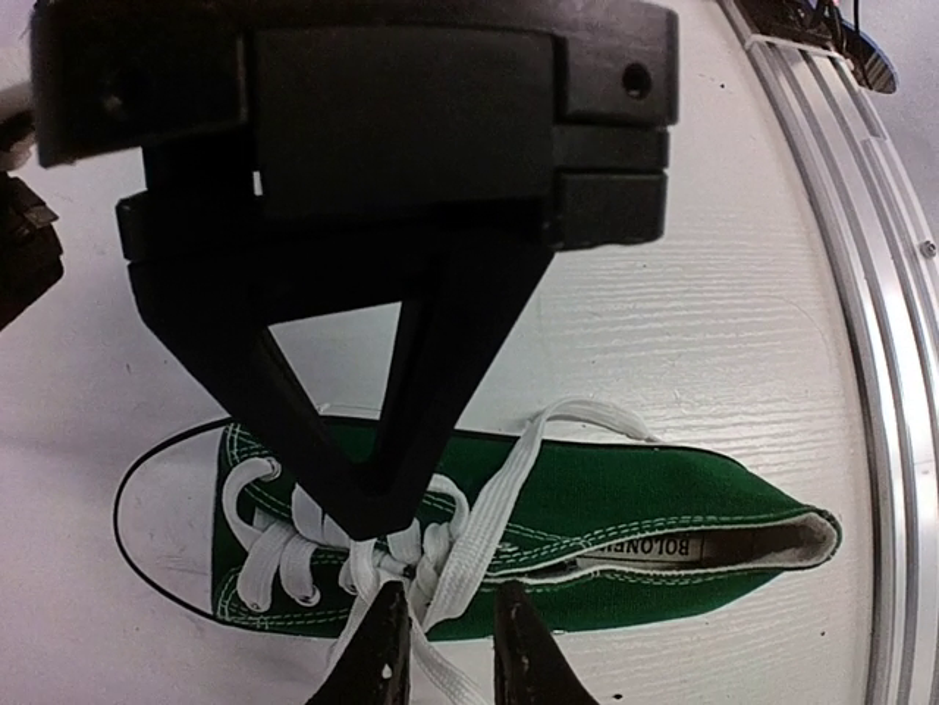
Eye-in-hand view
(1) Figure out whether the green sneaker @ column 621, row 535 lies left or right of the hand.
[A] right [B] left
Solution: [A]
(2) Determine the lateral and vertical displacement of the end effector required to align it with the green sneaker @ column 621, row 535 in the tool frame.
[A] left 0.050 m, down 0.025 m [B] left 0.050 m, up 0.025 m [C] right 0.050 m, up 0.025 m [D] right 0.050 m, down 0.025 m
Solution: [D]
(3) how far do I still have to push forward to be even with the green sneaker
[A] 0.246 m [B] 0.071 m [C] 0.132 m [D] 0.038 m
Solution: [D]
